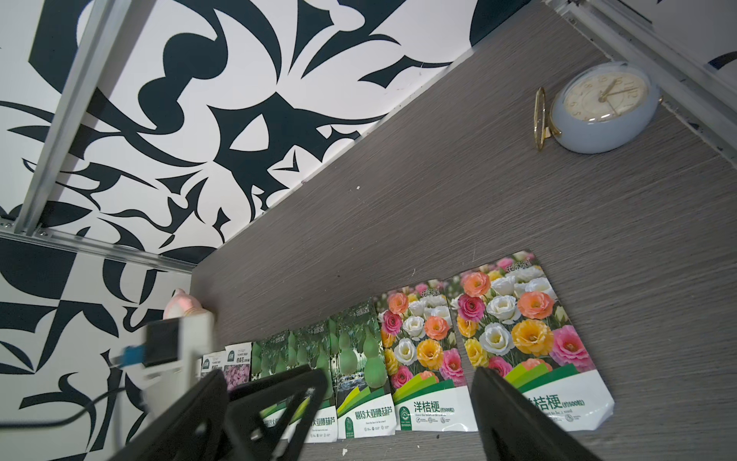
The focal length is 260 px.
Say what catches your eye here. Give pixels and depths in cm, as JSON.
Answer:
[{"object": "pale blue clock", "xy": [602, 108], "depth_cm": 27.3}]

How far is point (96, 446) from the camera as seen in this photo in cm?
63.2

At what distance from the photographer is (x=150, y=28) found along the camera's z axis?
40.2 centimetres

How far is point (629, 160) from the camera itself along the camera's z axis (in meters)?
0.286

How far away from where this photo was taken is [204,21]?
0.403 meters

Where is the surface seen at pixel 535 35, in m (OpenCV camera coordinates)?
(0.279, -0.284, 0.399)

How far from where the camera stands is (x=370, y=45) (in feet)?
1.491

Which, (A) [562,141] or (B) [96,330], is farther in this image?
(B) [96,330]

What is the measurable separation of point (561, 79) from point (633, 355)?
32.6 cm

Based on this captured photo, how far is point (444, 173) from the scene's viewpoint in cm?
42.6

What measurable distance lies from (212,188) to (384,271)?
515 mm

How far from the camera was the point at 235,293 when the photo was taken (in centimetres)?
74.1

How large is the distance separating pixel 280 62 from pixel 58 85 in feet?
1.234

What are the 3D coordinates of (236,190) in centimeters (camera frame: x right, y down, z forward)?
(-31.9, -10.6, 69.1)

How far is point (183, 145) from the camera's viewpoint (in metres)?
0.568

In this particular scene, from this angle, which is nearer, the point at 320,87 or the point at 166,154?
the point at 320,87

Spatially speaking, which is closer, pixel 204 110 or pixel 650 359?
pixel 650 359

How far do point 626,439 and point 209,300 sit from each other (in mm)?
933
